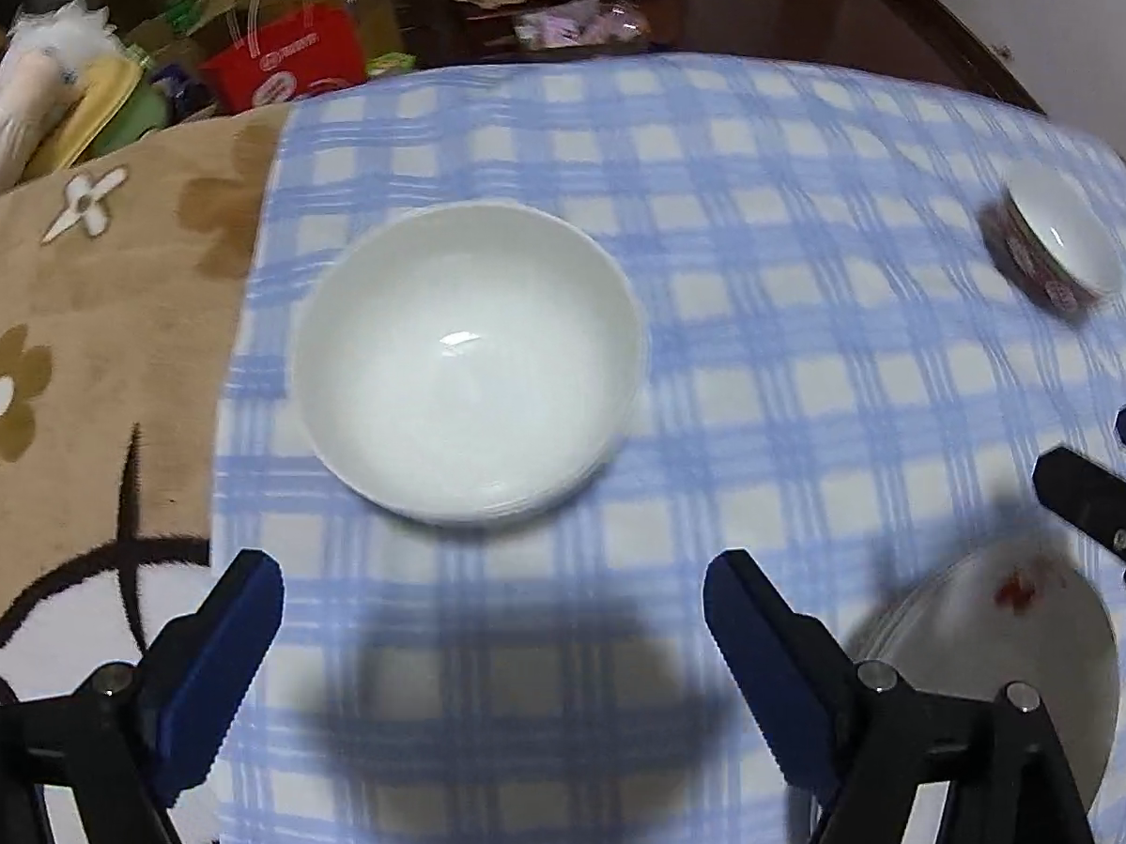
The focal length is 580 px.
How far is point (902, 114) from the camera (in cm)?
32.1
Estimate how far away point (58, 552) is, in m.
0.25
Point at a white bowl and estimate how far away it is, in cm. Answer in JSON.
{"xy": [468, 357], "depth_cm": 26.9}
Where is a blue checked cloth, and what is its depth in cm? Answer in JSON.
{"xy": [500, 775], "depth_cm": 19.5}
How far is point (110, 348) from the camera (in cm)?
30.3
